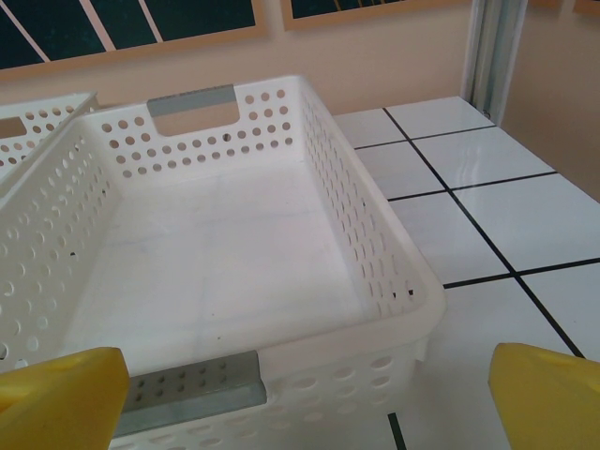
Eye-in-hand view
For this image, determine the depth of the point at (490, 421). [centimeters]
Approximately 16.6 centimeters

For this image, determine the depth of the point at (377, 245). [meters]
Approximately 0.179 meters

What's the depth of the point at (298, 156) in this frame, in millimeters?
Approximately 374 millimeters

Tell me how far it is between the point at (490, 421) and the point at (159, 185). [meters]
Approximately 0.330 meters

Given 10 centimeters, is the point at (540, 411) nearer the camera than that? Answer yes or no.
Yes

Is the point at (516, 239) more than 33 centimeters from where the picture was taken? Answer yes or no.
No

